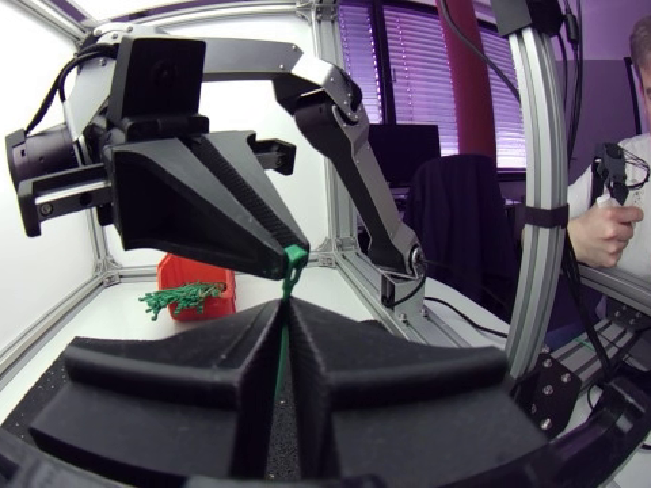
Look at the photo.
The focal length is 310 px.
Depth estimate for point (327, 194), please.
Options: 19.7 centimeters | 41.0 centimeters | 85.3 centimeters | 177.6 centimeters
85.3 centimeters
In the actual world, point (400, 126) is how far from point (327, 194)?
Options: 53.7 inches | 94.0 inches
53.7 inches
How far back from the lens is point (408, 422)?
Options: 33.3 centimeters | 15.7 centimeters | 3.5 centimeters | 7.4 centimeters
3.5 centimeters
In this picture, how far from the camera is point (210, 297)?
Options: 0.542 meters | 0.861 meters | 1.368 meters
0.542 meters
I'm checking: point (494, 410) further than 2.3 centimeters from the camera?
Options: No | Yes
Yes
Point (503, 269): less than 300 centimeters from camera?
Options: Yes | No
Yes
